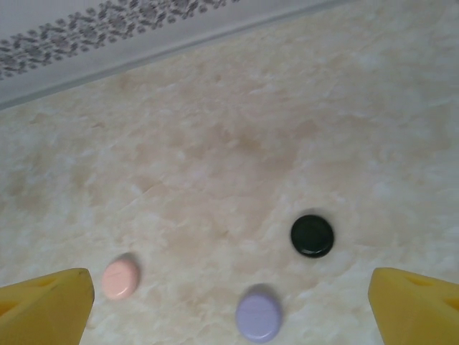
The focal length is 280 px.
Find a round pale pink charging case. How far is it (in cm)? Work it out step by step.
Location: (120, 278)
Endpoints: (120, 259), (120, 299)
Apparent span = 299 - 259 = 40 px
Actual span ≈ 4.9 cm
Distance from the camera = focal length · actual span / apparent span = 280 · 4.9 / 40 = 34.3 cm
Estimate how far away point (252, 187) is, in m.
0.375
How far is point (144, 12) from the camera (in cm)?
48.0
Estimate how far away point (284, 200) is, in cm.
35.7
